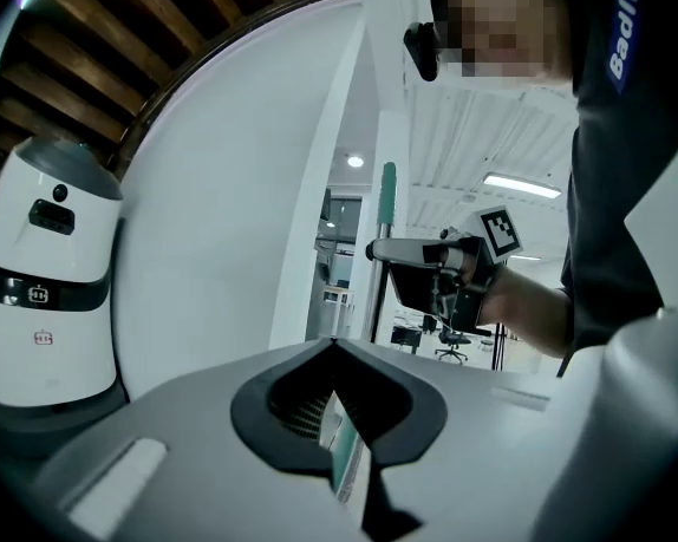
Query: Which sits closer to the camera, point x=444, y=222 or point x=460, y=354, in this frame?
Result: Point x=460, y=354
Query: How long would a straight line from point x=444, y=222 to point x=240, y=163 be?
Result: 4.49 meters
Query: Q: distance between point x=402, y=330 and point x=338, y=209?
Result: 6.46 meters
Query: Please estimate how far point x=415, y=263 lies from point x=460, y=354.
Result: 3.99 meters
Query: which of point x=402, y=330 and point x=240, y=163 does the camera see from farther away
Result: Point x=402, y=330
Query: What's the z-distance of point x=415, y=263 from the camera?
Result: 0.19 meters
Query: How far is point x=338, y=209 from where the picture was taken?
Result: 7.16 meters
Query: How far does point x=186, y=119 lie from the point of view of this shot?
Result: 0.42 meters
